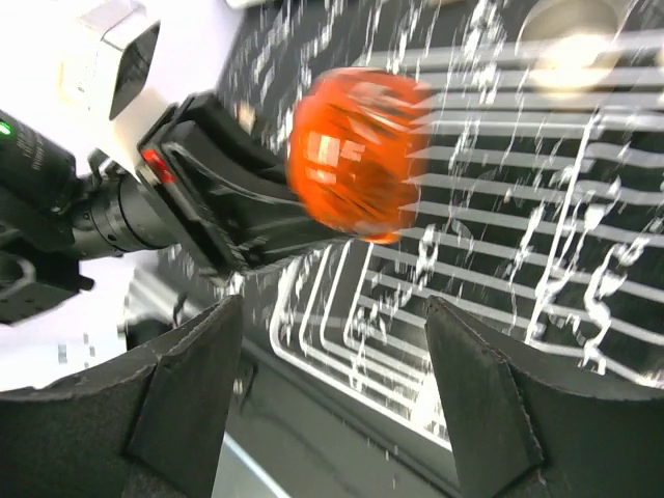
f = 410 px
In camera coordinates, point (352, 413) has a depth of 46.7 cm.
The distance separating point (146, 349) and point (233, 329) is roughly 4.3 cm.
The estimated distance from point (216, 158) to point (359, 427) is 35.7 cm.
Of point (146, 349) and point (233, 329), nearest the camera position is point (146, 349).
